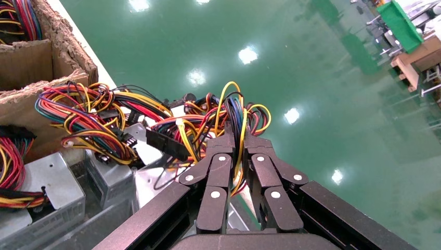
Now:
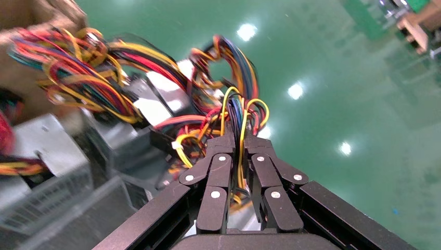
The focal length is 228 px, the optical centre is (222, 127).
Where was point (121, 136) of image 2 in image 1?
[118, 175]
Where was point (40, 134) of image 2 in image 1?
[47, 170]
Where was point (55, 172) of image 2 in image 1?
[54, 204]
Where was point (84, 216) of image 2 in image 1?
[72, 240]
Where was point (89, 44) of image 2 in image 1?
[98, 93]
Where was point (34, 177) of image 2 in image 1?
[36, 209]
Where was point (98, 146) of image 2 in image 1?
[96, 180]
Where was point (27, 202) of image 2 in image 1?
[27, 230]
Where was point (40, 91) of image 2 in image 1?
[52, 129]
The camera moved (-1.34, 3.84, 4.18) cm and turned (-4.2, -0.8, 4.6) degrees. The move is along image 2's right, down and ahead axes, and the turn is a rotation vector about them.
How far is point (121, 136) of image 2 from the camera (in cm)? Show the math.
Match in image 1: (118, 175)
Lens distortion: small
Corrected for the turn = (118, 175) rotated by (4.2, 0.8, -4.6) degrees = (127, 165)
Shift in y = 165 − 136 = 29 px
Pixels from centre = 165 − 127 = 38 px
Depth = (focal length × move down − pixels from centre × move ahead) ÷ shift = (228 × 3.84 − 38 × 4.18) ÷ 29 = (875.52 − 158.84) ÷ 29 = 716.68 ÷ 29 = 24.7 cm
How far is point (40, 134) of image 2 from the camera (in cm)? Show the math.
Match in image 1: (47, 170)
Lens distortion: small
Corrected for the turn = (47, 170) rotated by (4.2, 0.8, -4.6) degrees = (57, 166)
Shift in y = 166 − 134 = 32 px
Pixels from centre = 166 − 127 = 39 px
Depth = (focal length × move down − pixels from centre × move ahead) ÷ shift = (228 × 3.84 − 39 × 4.18) ÷ 32 = (875.52 − 163.02) ÷ 32 = 712.5 ÷ 32 = 22.3 cm
